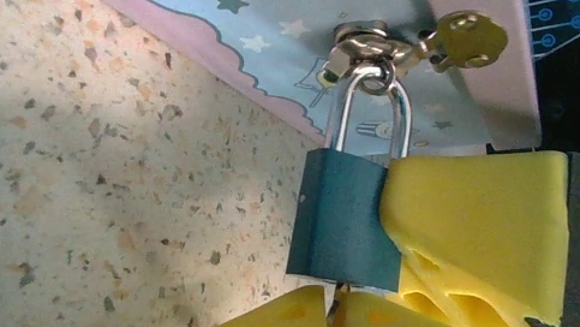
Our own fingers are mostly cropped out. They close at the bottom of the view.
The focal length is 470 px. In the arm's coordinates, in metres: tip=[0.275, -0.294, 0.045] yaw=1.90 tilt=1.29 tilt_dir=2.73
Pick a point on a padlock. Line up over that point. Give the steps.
Padlock: pixel (344, 216)
Where the gripper would land: (199, 311)
Offset right in the image ≈ -0.010 m (as if seen from straight overhead; perspective puts the point's pixel right of the landing spot)
Offset up in the image ≈ 0.018 m
Image right, in the arm's axes = (cos(yaw), sin(yaw)) = (cos(1.90), sin(1.90)) = (-0.323, 0.946)
Image up, in the arm's axes = (-sin(yaw), cos(yaw)) = (-0.946, -0.323)
Move = offset right × image right + offset up × image up = -0.010 × (-0.323, 0.946) + 0.018 × (-0.946, -0.323) = (-0.014, -0.015) m
New position = tip + move = (0.275, -0.294) + (-0.014, -0.015) = (0.261, -0.309) m
Distance to move = √((-0.014)² + (-0.015)²) = 0.021 m
Lined up before the move (within 0.02 m)? 0.021 ≥ 0.02, so no
